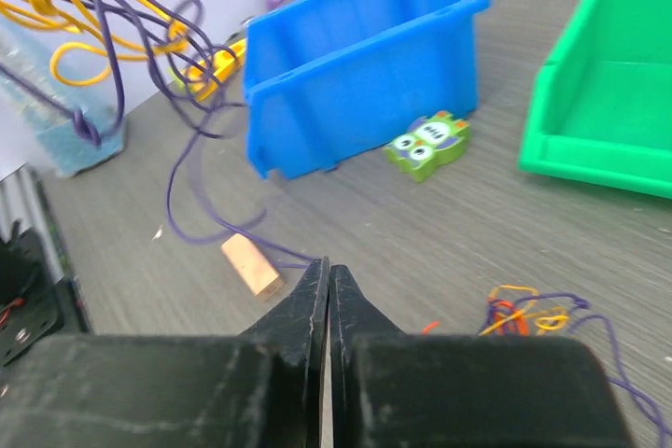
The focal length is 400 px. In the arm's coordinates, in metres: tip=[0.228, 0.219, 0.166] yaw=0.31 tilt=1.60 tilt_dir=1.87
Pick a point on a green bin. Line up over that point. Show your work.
Green bin: pixel (629, 121)
Where the gripper would land: (406, 401)
Offset right in the picture ≈ 0.211 m
Offset up in the picture ≈ 0.197 m
Picture right, in the arm's axes = (cos(yaw), sin(yaw)) = (cos(0.31), sin(0.31)) = (0.952, 0.305)
Picture up, in the arm's axes = (-sin(yaw), cos(yaw)) = (-0.305, 0.952)
Move = offset right × picture right + offset up × picture up = 0.211 × (0.952, 0.305) + 0.197 × (-0.305, 0.952) = (0.141, 0.252) m
New position = tip + move = (0.228, 0.219) + (0.141, 0.252) = (0.369, 0.471) m
Distance to move = √(0.141² + 0.252²) = 0.289 m
Lined up before moving (within 0.02 m)? 0.289 ≥ 0.02, so no
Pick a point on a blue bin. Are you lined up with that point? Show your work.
Blue bin: pixel (362, 64)
Where the gripper would land: (406, 401)
Offset right in the picture ≈ 0.011 m (measured parallel to the ground, though from here the point appears left of the landing spot)
Offset up in the picture ≈ 0.237 m
Picture right, in the arm's axes = (cos(yaw), sin(yaw)) = (cos(0.31), sin(0.31)) = (0.952, 0.305)
Picture up, in the arm's axes = (-sin(yaw), cos(yaw)) = (-0.305, 0.952)
Move = offset right × picture right + offset up × picture up = 0.011 × (0.952, 0.305) + 0.237 × (-0.305, 0.952) = (-0.062, 0.229) m
New position = tip + move = (0.228, 0.219) + (-0.062, 0.229) = (0.166, 0.448) m
Distance to move = √((-0.062)² + 0.229²) = 0.237 m
Lined up (within 0.02 m)? 0.237 ≥ 0.02, so no
